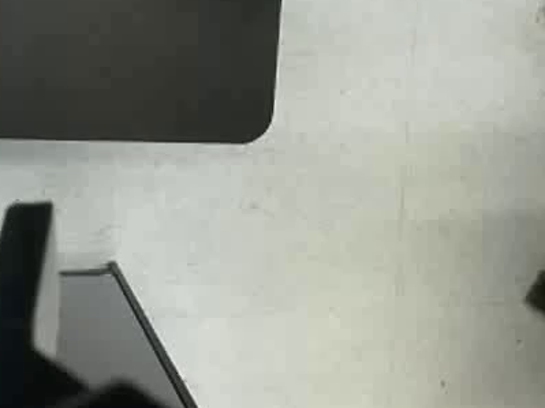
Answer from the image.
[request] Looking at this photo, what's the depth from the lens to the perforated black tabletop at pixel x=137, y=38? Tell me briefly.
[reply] About 0.63 m.
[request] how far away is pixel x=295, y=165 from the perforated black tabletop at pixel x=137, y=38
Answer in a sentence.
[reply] I get 0.68 m.
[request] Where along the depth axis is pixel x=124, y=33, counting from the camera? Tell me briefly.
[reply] About 0.62 m from the camera.
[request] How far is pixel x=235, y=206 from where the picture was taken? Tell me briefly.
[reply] 1.28 m or so.
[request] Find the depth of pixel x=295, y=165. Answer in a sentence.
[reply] It's 1.29 m away.
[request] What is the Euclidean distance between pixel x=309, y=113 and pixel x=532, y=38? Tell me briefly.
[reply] Looks like 0.32 m.
